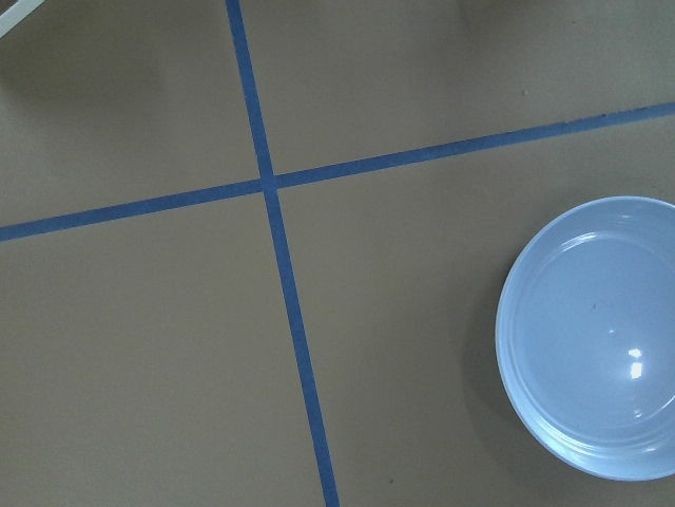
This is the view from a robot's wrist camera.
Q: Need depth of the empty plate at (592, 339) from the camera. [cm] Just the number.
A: 36.7
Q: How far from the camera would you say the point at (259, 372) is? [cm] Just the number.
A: 35.2
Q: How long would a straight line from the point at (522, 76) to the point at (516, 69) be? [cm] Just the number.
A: 0.7
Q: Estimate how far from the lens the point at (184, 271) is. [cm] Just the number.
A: 35.2
